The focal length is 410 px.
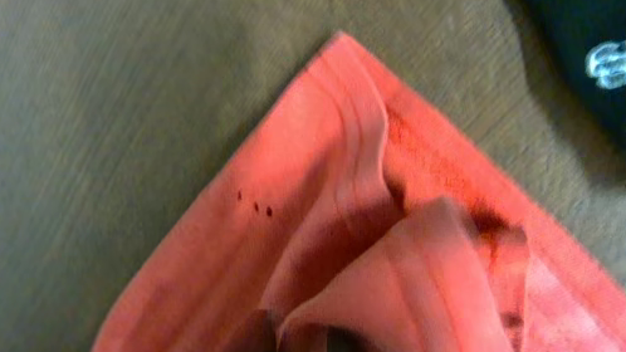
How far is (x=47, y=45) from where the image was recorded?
18.2 centimetres

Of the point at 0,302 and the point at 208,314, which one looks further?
the point at 0,302

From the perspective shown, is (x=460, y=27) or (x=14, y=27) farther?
(x=14, y=27)

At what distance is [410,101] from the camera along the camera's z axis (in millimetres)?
123

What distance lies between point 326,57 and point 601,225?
9.0cm

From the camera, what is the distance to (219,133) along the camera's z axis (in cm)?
15.2

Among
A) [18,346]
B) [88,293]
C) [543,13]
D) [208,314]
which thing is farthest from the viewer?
[18,346]

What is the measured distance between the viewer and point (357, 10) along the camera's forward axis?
12.8 cm

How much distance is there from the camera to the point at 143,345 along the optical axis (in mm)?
159

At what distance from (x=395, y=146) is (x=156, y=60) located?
10.1 centimetres

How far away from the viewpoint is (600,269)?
111 mm

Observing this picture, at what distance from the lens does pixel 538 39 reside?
111 mm

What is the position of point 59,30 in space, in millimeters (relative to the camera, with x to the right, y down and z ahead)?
(-114, -65, 178)

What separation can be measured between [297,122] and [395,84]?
0.104ft

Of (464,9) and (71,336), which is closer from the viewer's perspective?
(464,9)

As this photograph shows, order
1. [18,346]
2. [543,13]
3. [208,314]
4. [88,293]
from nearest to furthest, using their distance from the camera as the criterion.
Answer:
[543,13]
[208,314]
[88,293]
[18,346]

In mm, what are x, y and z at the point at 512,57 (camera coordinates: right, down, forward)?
(55, -33, 114)

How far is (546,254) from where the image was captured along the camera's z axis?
115mm

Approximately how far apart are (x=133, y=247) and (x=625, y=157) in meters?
0.176

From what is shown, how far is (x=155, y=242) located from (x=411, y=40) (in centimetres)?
12.6

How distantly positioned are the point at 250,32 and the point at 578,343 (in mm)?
139

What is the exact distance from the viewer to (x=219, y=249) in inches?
5.52

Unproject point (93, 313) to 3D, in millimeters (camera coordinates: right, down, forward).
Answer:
(-105, 66, 189)
